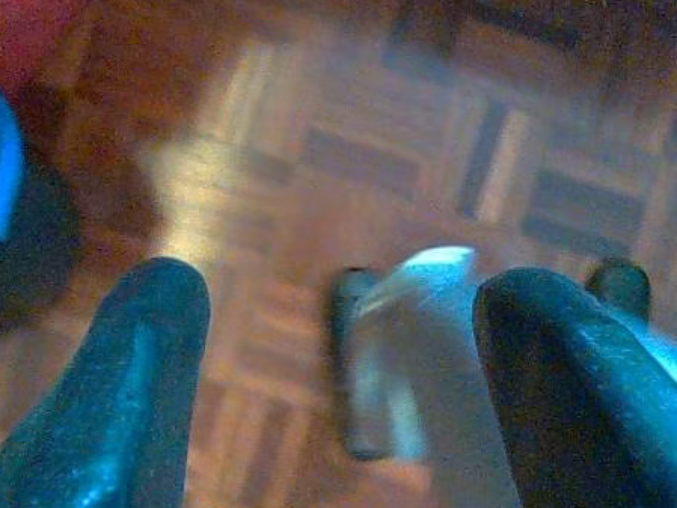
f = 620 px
**Tell me if the surface at <116, 107> is farther away than the surface at <6, 30>.
A: Yes
B: No**
A

**The surface at <566, 208> is how far from the camera?
A: 652 mm
B: 349 mm
C: 2281 mm
D: 1220 mm**
A

**What's the depth to the surface at <291, 477>?
A: 654 mm
B: 1351 mm**
A

